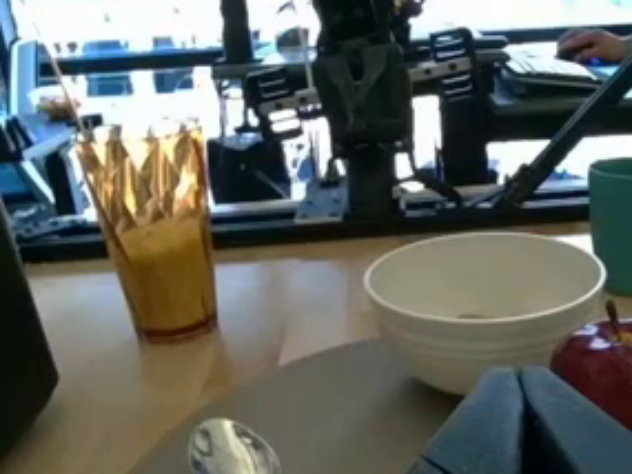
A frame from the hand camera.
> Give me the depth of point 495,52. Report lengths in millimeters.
1140 mm.
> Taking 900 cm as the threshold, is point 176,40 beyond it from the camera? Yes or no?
No.
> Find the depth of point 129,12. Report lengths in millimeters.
3523 mm.
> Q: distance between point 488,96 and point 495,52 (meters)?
0.071 m.
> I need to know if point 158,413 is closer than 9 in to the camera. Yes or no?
No.
